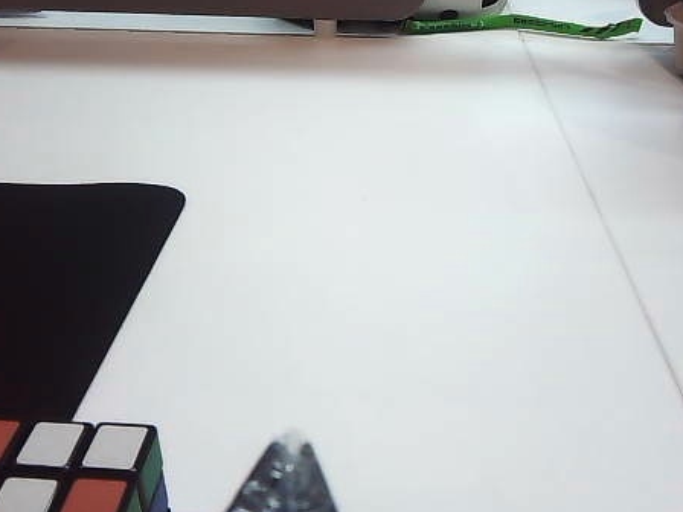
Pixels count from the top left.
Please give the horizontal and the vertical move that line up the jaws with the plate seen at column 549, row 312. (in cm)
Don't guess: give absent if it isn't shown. absent
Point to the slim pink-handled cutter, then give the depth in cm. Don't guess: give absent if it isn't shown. absent
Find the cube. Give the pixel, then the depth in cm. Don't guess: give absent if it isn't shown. column 48, row 494, 19.0 centimetres
